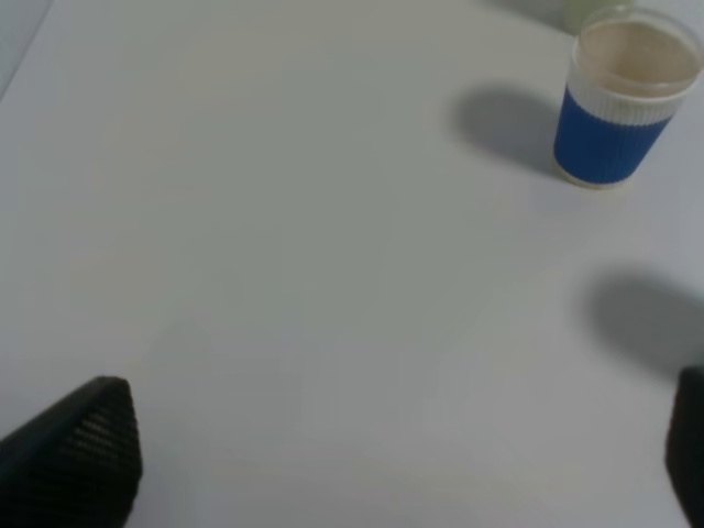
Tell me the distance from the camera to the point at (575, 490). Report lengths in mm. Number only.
353
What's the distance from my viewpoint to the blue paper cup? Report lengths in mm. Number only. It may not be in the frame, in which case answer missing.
426
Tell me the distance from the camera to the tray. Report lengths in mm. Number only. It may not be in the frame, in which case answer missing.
missing
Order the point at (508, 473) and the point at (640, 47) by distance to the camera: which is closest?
point at (508, 473)
